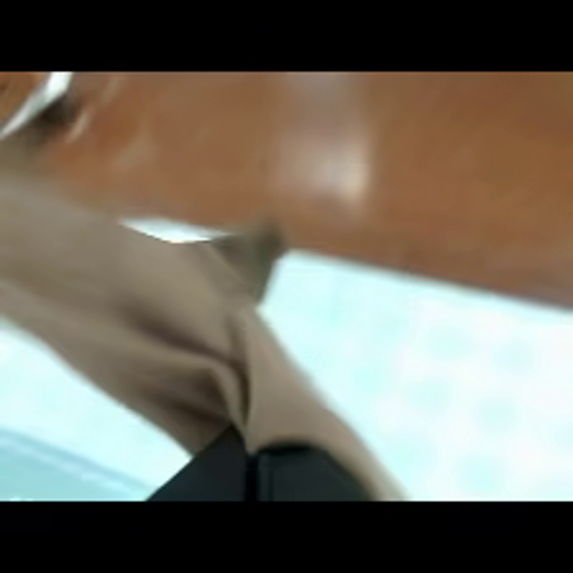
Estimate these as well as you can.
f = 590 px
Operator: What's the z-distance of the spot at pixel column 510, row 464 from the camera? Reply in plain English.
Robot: The spot at pixel column 510, row 464 sits about 65.3 cm away.
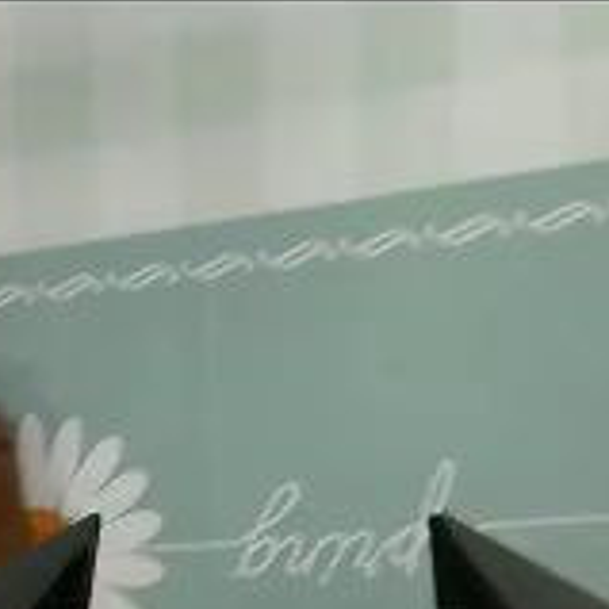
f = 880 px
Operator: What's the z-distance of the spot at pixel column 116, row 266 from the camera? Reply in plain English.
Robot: The spot at pixel column 116, row 266 sits about 40.3 cm away.
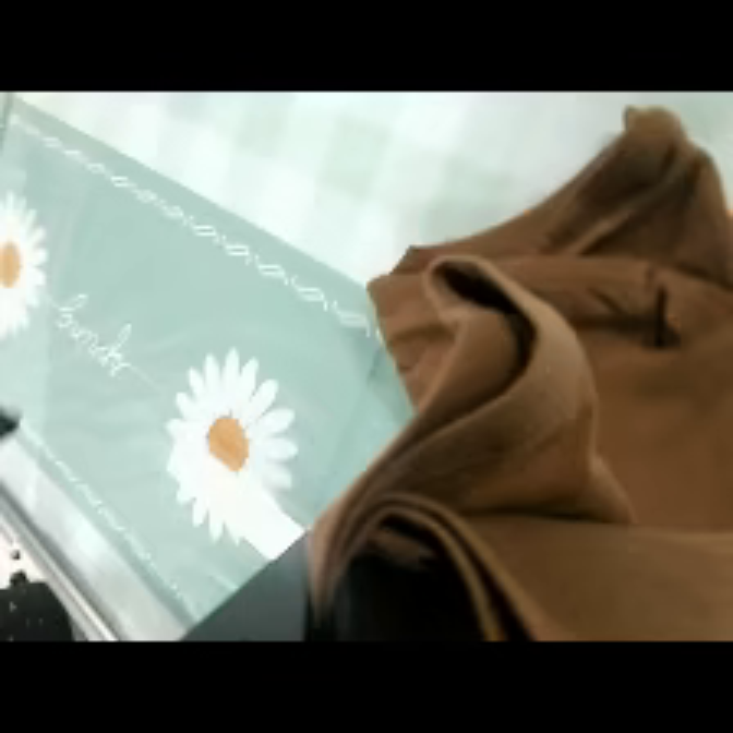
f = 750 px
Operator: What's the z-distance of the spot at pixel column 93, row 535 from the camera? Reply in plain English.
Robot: The spot at pixel column 93, row 535 sits about 63.9 cm away.
